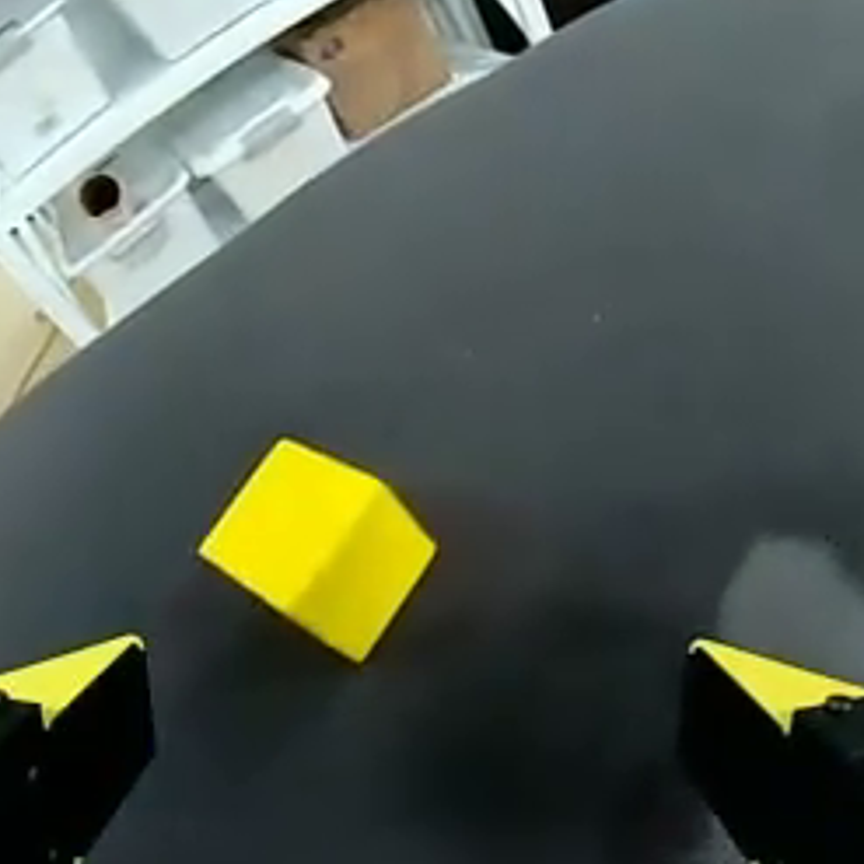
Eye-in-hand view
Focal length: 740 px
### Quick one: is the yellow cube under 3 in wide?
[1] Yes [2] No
1

